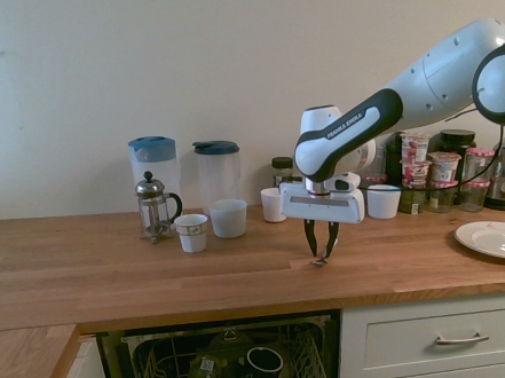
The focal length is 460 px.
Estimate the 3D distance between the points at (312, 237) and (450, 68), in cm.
52.5
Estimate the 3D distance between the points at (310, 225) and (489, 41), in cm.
55.9
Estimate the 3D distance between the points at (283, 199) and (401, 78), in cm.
42.6
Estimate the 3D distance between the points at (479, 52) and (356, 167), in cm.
33.3
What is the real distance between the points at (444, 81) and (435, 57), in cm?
4.0
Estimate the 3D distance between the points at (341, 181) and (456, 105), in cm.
32.6
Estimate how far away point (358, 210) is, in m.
1.017
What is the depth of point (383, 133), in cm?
77.5
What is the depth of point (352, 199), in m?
1.010
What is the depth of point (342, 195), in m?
1.009
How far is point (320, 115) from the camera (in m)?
0.943
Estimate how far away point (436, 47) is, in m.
0.696
